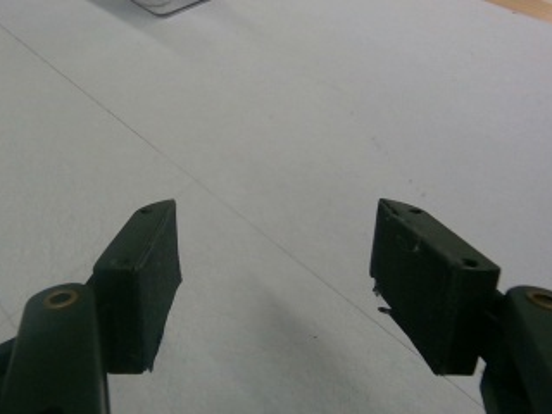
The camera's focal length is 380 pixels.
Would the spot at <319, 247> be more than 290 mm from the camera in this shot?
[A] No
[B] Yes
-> [A]
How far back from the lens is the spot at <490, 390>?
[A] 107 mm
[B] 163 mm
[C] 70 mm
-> [C]
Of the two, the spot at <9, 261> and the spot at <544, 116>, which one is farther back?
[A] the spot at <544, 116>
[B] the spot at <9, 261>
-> [A]
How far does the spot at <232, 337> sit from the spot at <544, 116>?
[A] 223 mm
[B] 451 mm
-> [A]
